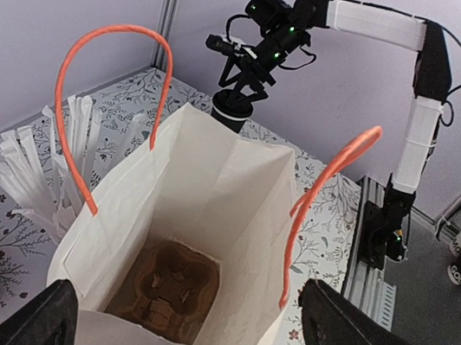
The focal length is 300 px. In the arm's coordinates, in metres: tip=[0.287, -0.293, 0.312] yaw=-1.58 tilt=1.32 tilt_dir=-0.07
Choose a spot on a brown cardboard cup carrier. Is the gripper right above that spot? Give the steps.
Brown cardboard cup carrier: pixel (169, 284)
Where the gripper would land: (162, 333)
Error right in the image ≈ 0.047 m
Error up in the image ≈ 0.136 m
Image right, in the arm's axes = (cos(yaw), sin(yaw)) = (cos(-1.58), sin(-1.58)) = (-0.009, -1.000)
Image up, in the arm's axes = (-sin(yaw), cos(yaw)) = (1.000, -0.009)
Move = error right * image right + error up * image up = 0.047 * (-0.009, -1.000) + 0.136 * (1.000, -0.009) = (0.136, -0.048) m
New position = tip + move = (0.287, -0.293) + (0.136, -0.048) = (0.423, -0.341) m
Length of the move = sqrt(0.136^2 + (-0.048)^2) = 0.144 m
Lined up (within 0.02 m)? 0.144 >= 0.02, so no
